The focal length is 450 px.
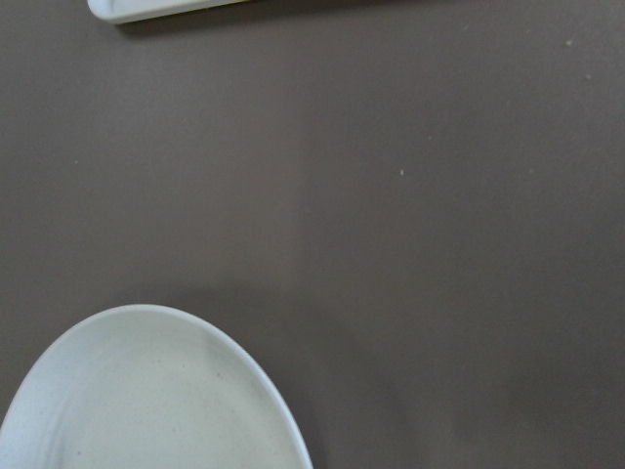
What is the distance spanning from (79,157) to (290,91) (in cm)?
15.9

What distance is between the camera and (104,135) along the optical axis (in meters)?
0.300

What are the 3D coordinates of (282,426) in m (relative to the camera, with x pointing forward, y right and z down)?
(0.194, -0.013, 0.083)

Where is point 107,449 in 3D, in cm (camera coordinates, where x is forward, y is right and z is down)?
(24.7, -11.3, 11.9)

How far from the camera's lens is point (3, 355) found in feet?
0.975

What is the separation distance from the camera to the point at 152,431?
23.8 cm

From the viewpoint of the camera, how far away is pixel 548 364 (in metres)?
0.174

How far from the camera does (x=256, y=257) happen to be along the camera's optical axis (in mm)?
236

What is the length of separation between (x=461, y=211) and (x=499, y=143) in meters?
0.034

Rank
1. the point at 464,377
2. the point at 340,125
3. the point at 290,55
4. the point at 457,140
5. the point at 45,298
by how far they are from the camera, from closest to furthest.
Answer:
the point at 464,377 → the point at 457,140 → the point at 340,125 → the point at 290,55 → the point at 45,298

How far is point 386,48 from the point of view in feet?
0.755

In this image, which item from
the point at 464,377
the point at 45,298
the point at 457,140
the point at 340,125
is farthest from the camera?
the point at 45,298

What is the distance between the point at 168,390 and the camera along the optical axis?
23.7cm

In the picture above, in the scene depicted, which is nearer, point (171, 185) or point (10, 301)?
point (171, 185)

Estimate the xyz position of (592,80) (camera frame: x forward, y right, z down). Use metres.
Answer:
(0.188, 0.117, -0.064)

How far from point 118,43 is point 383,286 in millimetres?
253

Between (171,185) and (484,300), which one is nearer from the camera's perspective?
(484,300)

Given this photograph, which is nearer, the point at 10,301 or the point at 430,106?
the point at 430,106

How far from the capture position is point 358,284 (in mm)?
211

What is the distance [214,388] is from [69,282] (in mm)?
130

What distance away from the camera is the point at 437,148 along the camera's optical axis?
20.9 centimetres

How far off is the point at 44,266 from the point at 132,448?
0.137 metres

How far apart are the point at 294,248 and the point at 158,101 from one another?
0.140 meters
